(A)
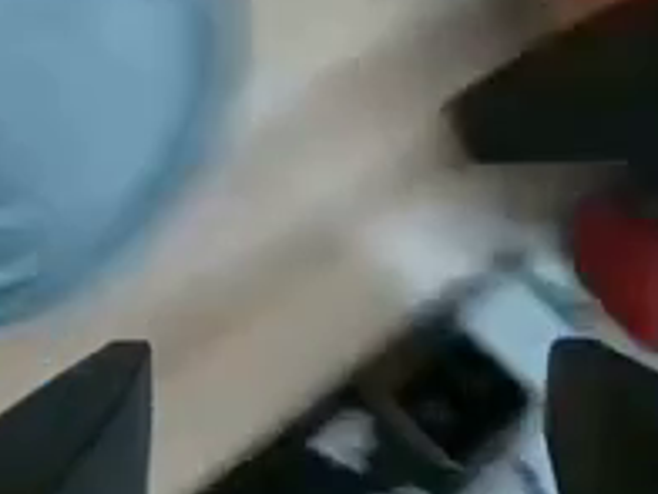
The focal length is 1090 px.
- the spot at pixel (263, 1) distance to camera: 24.4 centimeters
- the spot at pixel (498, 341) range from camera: 41.3 centimeters
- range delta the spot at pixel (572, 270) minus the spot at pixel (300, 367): 8.0 centimeters
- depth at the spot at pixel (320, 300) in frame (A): 34.3 centimeters
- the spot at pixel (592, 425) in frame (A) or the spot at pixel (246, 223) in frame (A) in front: the spot at pixel (592, 425) in frame (A)
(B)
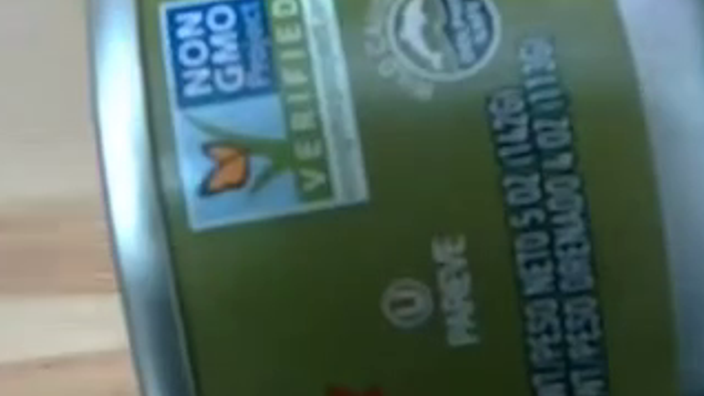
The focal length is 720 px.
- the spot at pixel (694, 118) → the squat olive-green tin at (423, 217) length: 2.3 centimeters
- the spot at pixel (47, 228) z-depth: 15.0 centimeters
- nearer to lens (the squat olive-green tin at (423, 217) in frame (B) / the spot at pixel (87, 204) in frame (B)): the squat olive-green tin at (423, 217) in frame (B)
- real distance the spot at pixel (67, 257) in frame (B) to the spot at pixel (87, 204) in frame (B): 1.4 centimeters
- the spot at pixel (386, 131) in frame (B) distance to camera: 5.6 centimeters
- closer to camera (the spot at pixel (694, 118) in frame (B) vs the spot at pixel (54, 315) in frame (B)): the spot at pixel (694, 118) in frame (B)
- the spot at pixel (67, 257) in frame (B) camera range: 15.5 centimeters
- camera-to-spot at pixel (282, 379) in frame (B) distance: 5.5 centimeters
